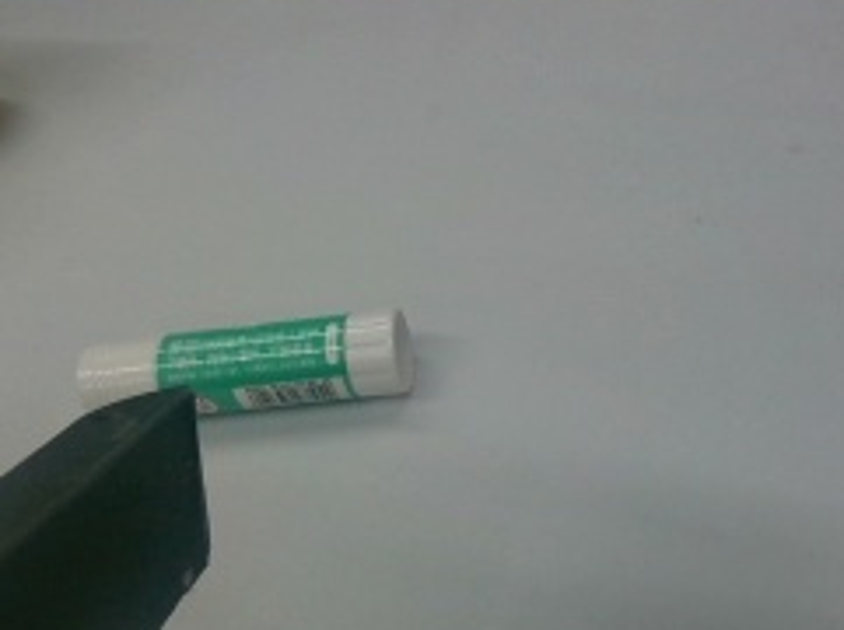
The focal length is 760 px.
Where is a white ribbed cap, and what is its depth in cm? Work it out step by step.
Location: (379, 341)
Opposite edges: (381, 313), (381, 393)
Apparent span = 393 − 313 = 80 px
Real span ≈ 2.3 cm
Distance from the camera = focal length × real span / apparent span = 760 × 2.3 / 80 = 21.8 cm
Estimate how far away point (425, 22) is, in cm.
36.8
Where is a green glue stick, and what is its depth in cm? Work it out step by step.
Location: (337, 358)
Opposite edges: (240, 326), (249, 409)
Apparent span = √((249 − 240)² + (409 − 326)²) = 83 px
Real span ≈ 2.4 cm
Distance from the camera = focal length × real span / apparent span = 760 × 2.4 / 83 = 22.0 cm
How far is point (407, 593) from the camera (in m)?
0.19
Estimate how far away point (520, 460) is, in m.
0.21
